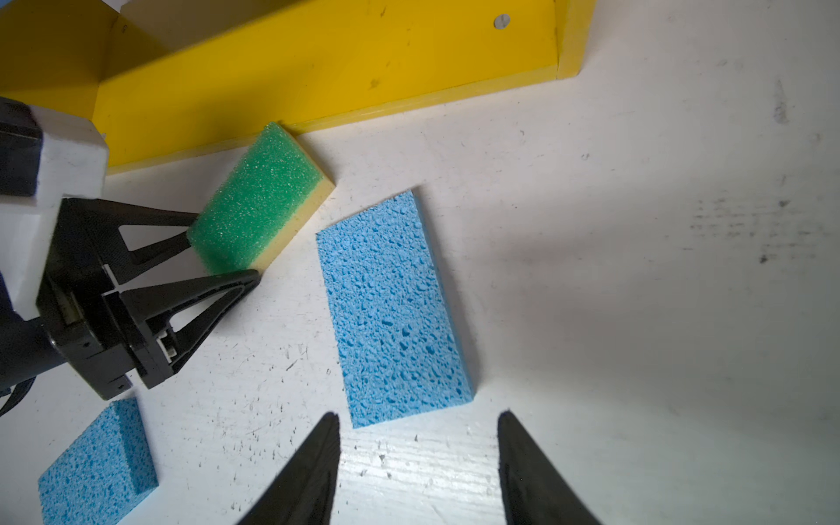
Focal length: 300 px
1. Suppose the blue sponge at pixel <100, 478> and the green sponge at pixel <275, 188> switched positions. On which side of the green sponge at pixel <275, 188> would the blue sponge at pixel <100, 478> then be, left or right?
right
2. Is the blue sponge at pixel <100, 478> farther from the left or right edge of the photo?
right
